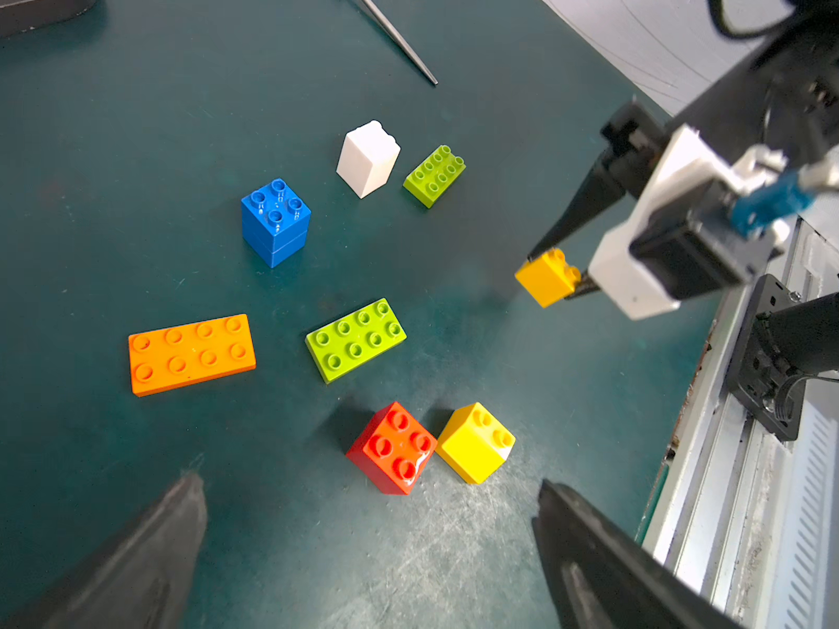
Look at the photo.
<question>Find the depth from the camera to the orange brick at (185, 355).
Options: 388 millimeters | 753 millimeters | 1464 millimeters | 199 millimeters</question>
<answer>199 millimeters</answer>
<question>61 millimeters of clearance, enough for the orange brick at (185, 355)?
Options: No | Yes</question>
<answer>Yes</answer>
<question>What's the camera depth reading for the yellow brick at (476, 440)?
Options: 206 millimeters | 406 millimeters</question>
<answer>206 millimeters</answer>
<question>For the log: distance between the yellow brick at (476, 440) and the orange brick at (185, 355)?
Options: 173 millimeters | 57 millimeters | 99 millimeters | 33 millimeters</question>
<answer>173 millimeters</answer>
